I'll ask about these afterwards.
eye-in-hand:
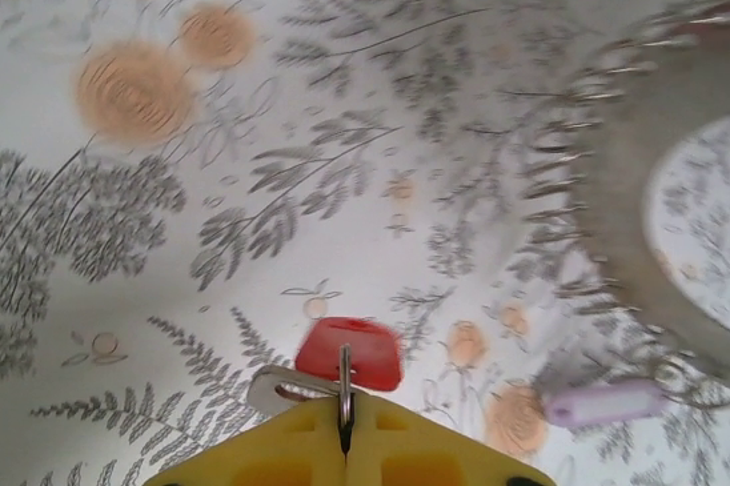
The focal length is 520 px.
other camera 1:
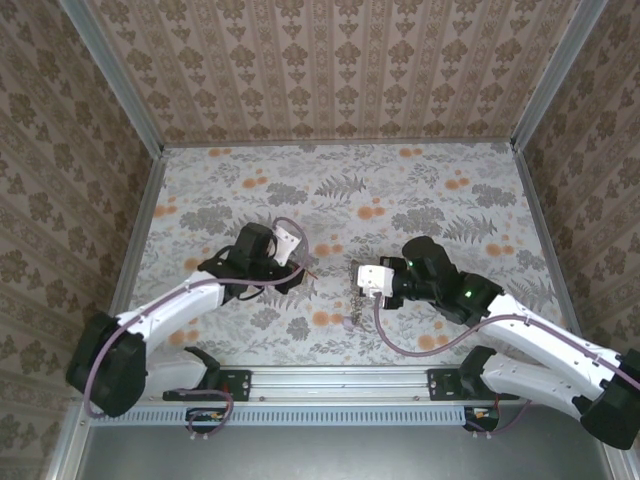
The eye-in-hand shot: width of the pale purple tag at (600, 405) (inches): 0.6
